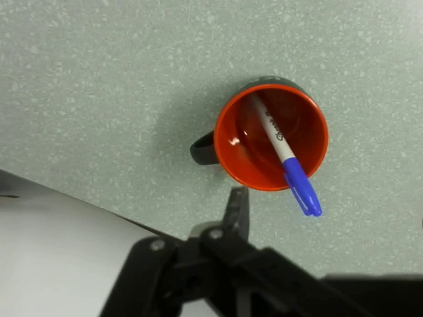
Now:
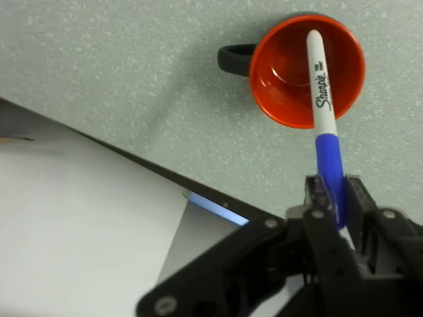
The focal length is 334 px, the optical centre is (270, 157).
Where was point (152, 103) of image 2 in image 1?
[137, 163]
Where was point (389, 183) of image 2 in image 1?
[381, 235]
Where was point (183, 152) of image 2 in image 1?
[168, 210]
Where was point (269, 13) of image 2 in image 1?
[251, 74]
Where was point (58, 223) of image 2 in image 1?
[38, 285]
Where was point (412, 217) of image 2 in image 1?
[408, 269]
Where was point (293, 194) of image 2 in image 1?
[283, 249]
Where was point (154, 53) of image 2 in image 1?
[138, 115]
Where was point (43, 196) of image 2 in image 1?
[24, 257]
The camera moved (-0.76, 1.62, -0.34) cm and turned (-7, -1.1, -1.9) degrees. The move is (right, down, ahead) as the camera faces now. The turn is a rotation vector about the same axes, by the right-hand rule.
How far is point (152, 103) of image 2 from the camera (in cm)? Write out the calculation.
Same point in image 1: (137, 163)
Lens distortion: small
With the camera's turn undone = (137, 163) rotated by (7, 1.1, 1.9) degrees = (144, 118)
Disparity in y = 118 - 103 = 15 px
Pixels from centre = 118 - 157 = -39 px
Depth = (focal length * move down - pixels from centre * move ahead) / disparity = (334 * 1.62 - (-39) * (-0.34)) / 15 = (541.08 - 13.26) / 15 = 527.82 / 15 = 35.2 cm
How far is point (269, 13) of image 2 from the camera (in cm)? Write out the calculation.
Same point in image 1: (251, 74)
Lens distortion: small
With the camera's turn undone = (251, 74) rotated by (7, 1.1, 1.9) degrees = (260, 29)
Disparity in y = 29 - 13 = 16 px
Pixels from centre = 29 - 157 = -128 px
Depth = (focal length * move down - pixels from centre * move ahead) / disparity = (334 * 1.62 - (-128) * (-0.34)) / 16 = (541.08 - 43.52) / 16 = 497.56 / 16 = 31.1 cm
